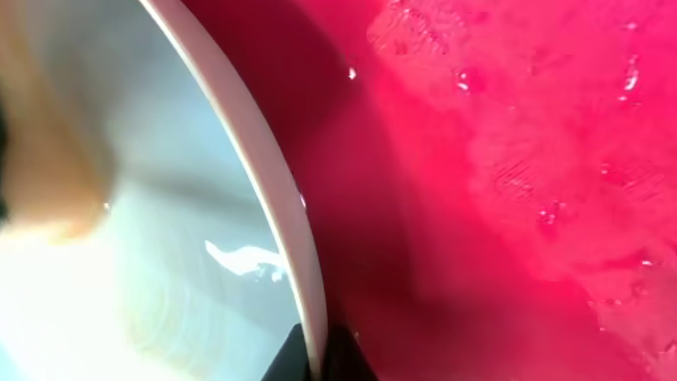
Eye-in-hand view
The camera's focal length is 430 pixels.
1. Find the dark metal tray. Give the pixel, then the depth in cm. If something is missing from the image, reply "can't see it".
can't see it
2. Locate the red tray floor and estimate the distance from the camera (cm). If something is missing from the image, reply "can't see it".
(536, 148), 7 centimetres
